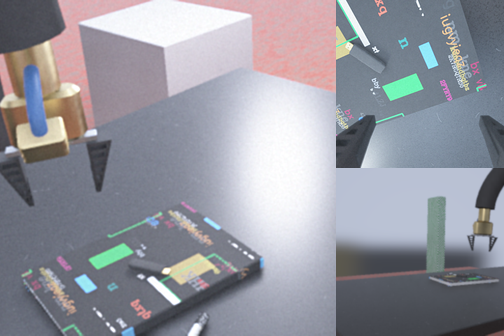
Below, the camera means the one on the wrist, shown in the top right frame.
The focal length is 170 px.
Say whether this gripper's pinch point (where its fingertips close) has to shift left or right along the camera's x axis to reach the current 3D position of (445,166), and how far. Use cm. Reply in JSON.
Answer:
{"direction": "right", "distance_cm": 3.7}

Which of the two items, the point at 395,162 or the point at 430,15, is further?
the point at 395,162

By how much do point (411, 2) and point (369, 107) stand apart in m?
0.138

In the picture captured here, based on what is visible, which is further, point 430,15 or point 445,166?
point 445,166

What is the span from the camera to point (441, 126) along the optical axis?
245 mm

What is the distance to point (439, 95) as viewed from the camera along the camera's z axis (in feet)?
0.691

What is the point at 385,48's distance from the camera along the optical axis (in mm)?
192

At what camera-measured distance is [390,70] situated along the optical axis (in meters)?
0.202

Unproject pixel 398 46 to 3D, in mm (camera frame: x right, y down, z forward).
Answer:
(-23, -41, 190)

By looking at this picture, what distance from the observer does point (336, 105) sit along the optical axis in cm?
23.0

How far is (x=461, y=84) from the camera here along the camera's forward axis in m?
0.202

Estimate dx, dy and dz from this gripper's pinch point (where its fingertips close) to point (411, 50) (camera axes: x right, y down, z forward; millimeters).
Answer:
(-14, -59, 88)

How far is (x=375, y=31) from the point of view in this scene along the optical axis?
0.608 feet

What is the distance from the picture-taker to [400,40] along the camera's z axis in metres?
0.187

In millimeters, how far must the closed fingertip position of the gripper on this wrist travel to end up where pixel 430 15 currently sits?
116

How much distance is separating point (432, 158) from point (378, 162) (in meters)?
0.091

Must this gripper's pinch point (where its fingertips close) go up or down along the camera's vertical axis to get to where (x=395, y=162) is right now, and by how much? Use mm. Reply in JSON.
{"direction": "down", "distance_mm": 108}

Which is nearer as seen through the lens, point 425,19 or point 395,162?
point 425,19

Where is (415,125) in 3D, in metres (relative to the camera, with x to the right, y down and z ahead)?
(-0.007, 0.060, 0.248)

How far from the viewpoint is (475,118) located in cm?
23.4

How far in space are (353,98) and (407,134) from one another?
95 mm

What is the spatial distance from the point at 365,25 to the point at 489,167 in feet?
0.907

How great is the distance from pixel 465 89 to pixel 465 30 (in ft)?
0.226

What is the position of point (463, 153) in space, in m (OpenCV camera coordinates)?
(0.068, 0.109, 0.263)

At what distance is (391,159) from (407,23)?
21.7 centimetres
